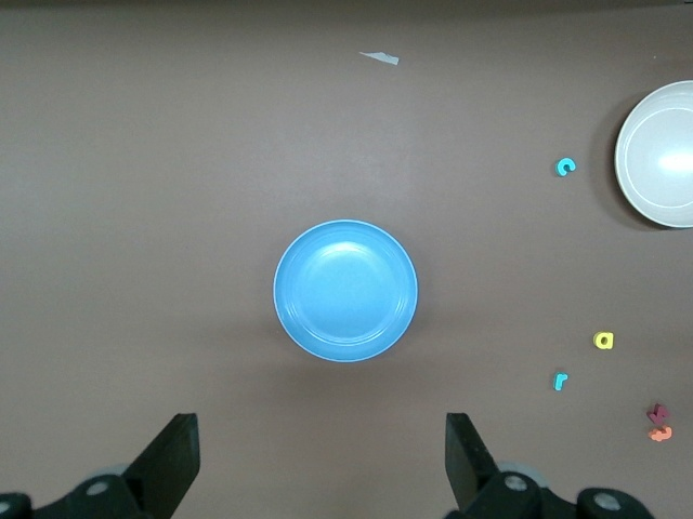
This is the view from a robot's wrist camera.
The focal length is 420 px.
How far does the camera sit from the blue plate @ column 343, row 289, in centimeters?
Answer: Estimated at 59.5 centimeters.
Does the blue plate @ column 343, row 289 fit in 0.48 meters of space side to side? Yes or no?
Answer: Yes
